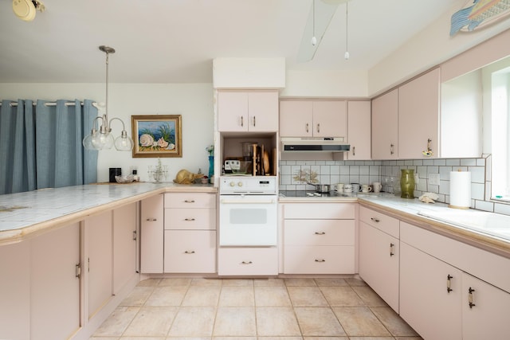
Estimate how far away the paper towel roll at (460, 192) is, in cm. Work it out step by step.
Edges: (460, 170), (460, 208)
Real span ≈ 29.0 cm
Span in the image = 208 - 170 = 38 px
Focal length ≈ 240 px
Distance = focal length * real span / span in the image = 240 * 29.0 / 38 = 183.2 cm
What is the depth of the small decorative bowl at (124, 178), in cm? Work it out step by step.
Edges: (115, 180), (134, 178)
Real span ≈ 23.1 cm
Span in the image = sqrt((134 - 115)^2 + (180 - 178)^2) = 19 px
Distance = focal length * real span / span in the image = 240 * 23.1 / 19 = 291.8 cm
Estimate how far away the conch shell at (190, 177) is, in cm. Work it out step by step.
Edges: (175, 176), (204, 177)
Real span ≈ 35.6 cm
Span in the image = sqrt((204 - 175)^2 + (177 - 176)^2) = 29 px
Distance = focal length * real span / span in the image = 240 * 35.6 / 29 = 294.6 cm
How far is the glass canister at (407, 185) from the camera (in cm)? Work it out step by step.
Edges: (408, 168), (408, 198)
Real span ≈ 30.2 cm
Span in the image = 198 - 168 = 30 px
Distance = focal length * real span / span in the image = 240 * 30.2 / 30 = 241.6 cm
